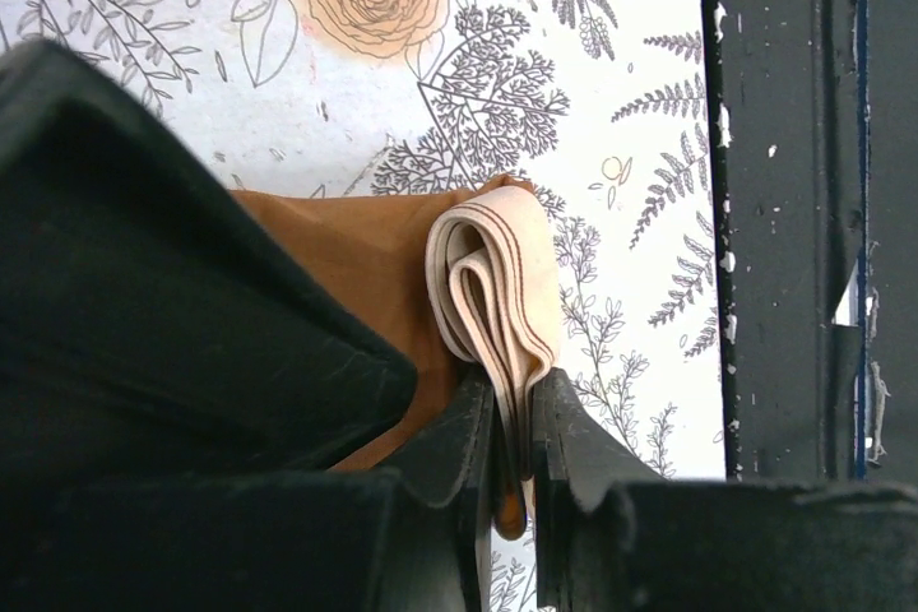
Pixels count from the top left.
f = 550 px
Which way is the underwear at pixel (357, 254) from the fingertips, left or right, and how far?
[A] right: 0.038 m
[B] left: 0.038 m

[B] left: 0.038 m

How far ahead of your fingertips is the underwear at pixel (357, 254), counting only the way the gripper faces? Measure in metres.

0.011 m

